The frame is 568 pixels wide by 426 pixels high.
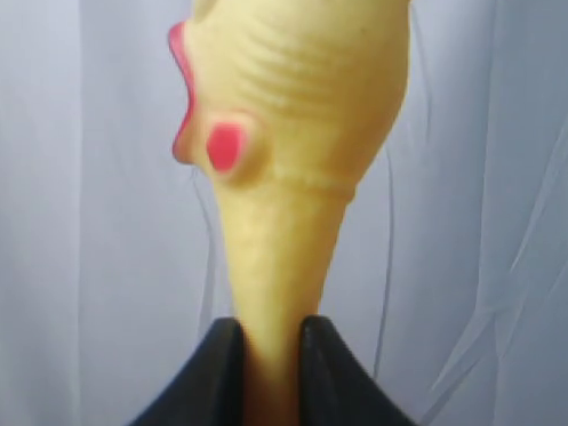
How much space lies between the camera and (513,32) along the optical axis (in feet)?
1.702

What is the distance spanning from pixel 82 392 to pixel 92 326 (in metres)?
0.068

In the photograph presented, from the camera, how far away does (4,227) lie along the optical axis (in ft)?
1.636

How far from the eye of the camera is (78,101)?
48.6cm

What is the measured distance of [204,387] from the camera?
0.086 meters

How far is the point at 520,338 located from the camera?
0.569m

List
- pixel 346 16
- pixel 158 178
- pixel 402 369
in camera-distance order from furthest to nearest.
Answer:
pixel 402 369
pixel 158 178
pixel 346 16

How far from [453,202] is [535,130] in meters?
0.100

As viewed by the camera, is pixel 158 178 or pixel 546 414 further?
pixel 546 414

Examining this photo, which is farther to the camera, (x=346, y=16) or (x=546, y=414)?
(x=546, y=414)

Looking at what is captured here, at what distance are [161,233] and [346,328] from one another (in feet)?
0.655

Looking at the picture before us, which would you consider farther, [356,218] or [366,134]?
[356,218]

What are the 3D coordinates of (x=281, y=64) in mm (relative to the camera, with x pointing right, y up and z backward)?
(0, 28, -104)

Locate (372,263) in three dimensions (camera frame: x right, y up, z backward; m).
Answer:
(0.084, -0.048, -0.540)

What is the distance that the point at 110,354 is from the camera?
529 mm

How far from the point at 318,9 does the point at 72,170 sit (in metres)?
0.437

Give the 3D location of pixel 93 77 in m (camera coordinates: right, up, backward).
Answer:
(-0.165, 0.118, -0.483)

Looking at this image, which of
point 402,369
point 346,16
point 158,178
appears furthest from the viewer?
point 402,369

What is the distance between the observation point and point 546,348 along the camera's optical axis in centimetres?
57.3

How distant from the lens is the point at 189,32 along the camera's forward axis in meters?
0.116

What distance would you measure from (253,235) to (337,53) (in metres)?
0.038

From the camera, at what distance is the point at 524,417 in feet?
1.912

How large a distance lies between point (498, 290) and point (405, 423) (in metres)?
0.520
